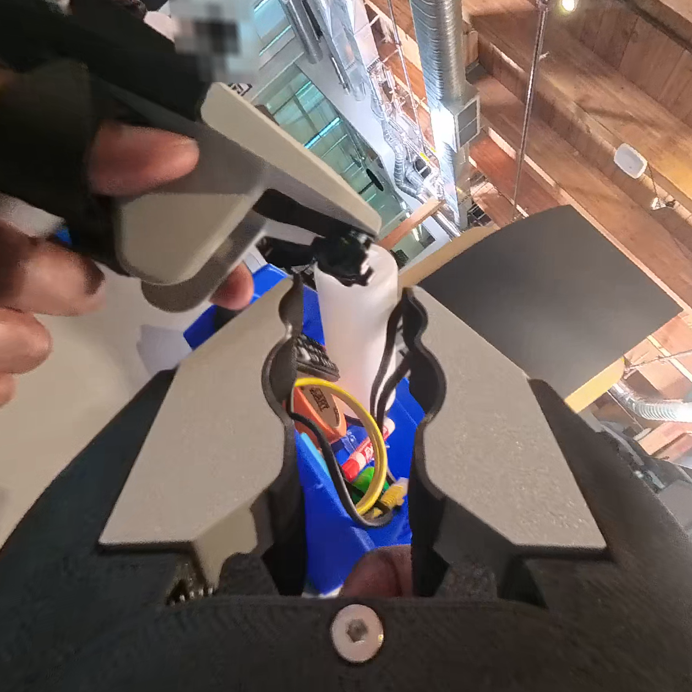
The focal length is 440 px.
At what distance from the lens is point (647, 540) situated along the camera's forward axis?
0.213 feet

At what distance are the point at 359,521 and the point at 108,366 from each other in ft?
0.57

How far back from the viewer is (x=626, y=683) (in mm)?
48

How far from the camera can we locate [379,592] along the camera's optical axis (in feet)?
0.38

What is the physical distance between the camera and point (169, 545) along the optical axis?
0.06m

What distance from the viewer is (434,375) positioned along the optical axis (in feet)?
0.32

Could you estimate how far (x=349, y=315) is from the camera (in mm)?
380

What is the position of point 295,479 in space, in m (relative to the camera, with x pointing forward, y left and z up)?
(0.079, 0.009, -0.023)

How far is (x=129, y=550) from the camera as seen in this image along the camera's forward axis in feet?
0.21

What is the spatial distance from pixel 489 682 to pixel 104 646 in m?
0.04

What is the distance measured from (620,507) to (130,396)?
25.9cm

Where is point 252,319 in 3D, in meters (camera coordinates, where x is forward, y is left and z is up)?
(0.111, 0.023, 0.007)

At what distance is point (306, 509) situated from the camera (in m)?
0.28

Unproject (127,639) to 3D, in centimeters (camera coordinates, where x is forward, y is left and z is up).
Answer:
(5.1, 2.4, -3.2)

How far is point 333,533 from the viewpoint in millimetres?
271
